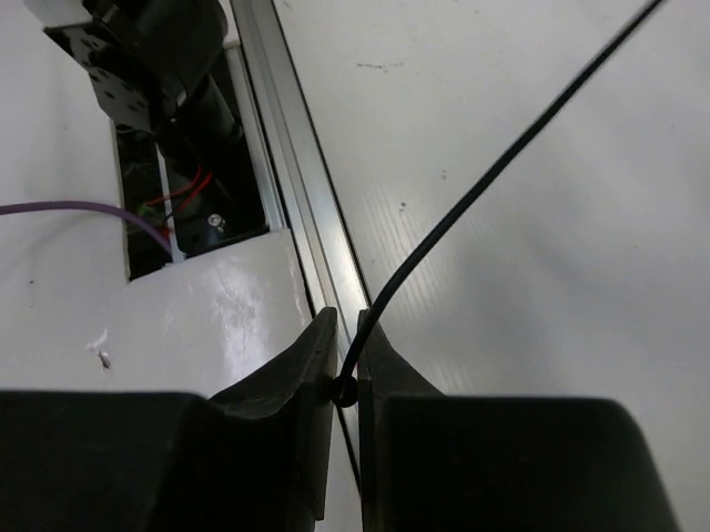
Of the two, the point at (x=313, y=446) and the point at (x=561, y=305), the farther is the point at (x=561, y=305).
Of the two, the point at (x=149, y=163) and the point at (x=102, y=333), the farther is the point at (x=149, y=163).
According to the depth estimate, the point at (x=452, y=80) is 36.6 cm from the camera.
